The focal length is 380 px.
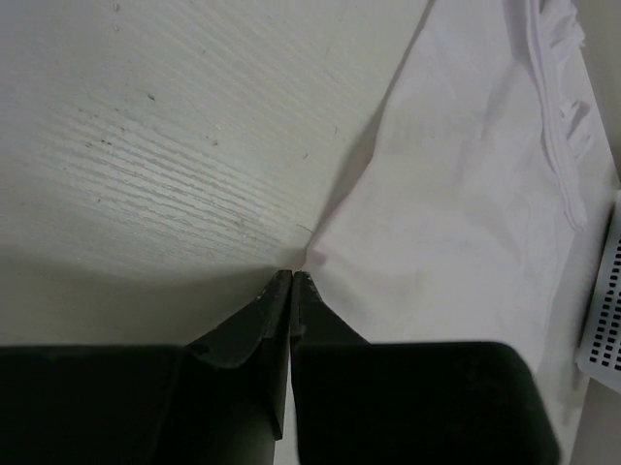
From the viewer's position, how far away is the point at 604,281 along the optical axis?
0.52 metres

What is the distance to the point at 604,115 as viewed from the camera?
44.1 cm

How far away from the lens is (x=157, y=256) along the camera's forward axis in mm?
116

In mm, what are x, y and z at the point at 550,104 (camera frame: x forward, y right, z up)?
(313, 207, 112)

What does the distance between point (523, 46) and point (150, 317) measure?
0.978ft

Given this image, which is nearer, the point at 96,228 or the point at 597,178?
the point at 96,228

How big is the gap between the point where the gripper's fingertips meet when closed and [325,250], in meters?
0.02

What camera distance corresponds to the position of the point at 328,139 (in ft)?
0.51

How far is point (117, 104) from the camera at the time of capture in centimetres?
10.3

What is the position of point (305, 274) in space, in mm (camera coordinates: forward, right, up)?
(138, 1, -13)

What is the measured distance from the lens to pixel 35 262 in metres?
0.10

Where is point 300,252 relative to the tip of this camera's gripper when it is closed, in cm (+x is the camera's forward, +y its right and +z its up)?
(0.5, 0.3, 1.1)

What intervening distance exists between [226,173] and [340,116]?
0.194ft

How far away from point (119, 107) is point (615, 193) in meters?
0.66

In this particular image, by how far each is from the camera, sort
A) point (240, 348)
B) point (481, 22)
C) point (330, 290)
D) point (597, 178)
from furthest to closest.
1. point (597, 178)
2. point (481, 22)
3. point (330, 290)
4. point (240, 348)

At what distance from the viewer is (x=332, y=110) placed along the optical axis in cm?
15.5

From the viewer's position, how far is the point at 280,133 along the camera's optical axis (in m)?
0.14

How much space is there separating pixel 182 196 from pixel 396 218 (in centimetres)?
11.5

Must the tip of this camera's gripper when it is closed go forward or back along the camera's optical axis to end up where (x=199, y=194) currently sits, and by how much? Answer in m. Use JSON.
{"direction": "back", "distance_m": 0.027}

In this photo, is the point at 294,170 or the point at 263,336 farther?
the point at 294,170

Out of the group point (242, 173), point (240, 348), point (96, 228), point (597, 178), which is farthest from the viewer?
point (597, 178)

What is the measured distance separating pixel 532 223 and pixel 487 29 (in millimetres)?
175

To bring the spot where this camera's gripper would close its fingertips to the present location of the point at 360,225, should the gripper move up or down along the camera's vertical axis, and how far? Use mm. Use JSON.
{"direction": "up", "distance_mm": 22}

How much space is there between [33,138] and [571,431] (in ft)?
2.50

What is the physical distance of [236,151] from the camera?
0.13 meters

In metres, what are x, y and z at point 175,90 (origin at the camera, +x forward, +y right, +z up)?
(0.112, -0.038, 0.044)
